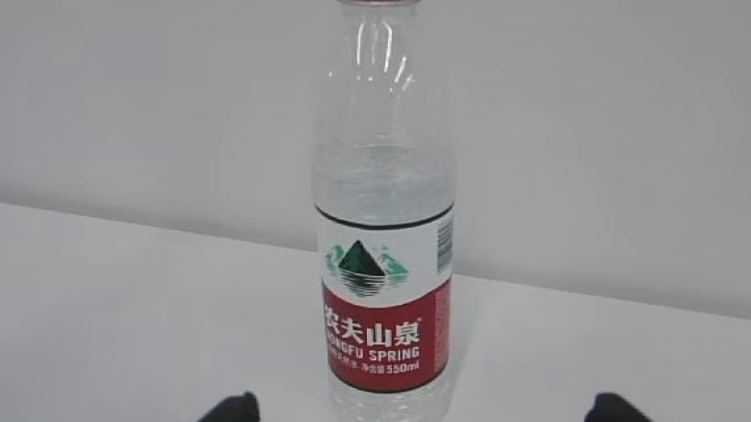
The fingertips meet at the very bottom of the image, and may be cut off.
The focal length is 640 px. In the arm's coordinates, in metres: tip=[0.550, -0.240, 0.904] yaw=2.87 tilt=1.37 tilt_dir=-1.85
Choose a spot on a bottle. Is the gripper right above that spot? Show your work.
Bottle: pixel (386, 257)
Where the gripper would land: below the image
Error right in the image ≈ -0.009 m
Error up in the image ≈ 0.143 m
Image right, in the arm's axes = (cos(yaw), sin(yaw)) = (cos(2.87), sin(2.87)) = (-0.963, 0.268)
Image up, in the arm's axes = (-sin(yaw), cos(yaw)) = (-0.268, -0.963)
Move = error right × image right + error up × image up = -0.009 × (-0.963, 0.268) + 0.143 × (-0.268, -0.963) = (-0.030, -0.140) m
Target = tip + move = (0.550, -0.240) + (-0.030, -0.140) = (0.520, -0.380) m
Length of the move = √((-0.030)² + (-0.140)²) = 0.143 m
Lined up (within 0.02 m)? 0.143 ≥ 0.02, so no
